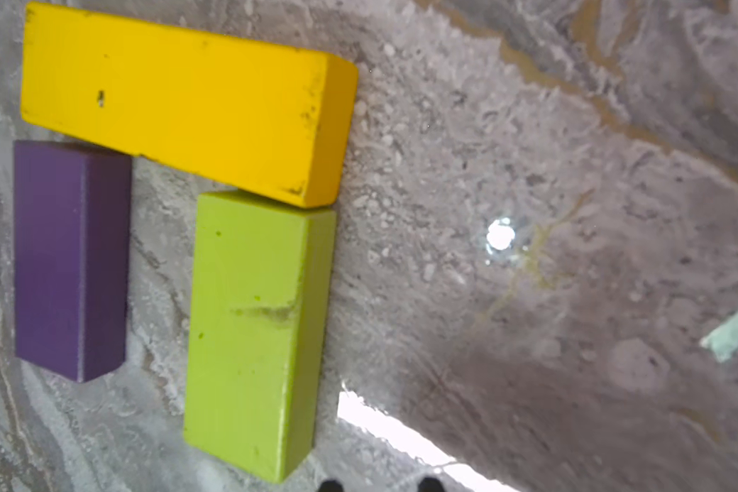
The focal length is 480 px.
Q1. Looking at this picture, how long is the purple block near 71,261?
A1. 6.2cm

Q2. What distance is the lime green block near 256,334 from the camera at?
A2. 10.9cm

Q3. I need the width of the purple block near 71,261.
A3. 3.3cm

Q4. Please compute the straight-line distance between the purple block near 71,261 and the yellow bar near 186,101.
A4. 5.7cm

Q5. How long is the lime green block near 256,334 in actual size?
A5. 6.1cm

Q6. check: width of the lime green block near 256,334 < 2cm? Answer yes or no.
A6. No

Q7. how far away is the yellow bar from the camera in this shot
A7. 10.9cm

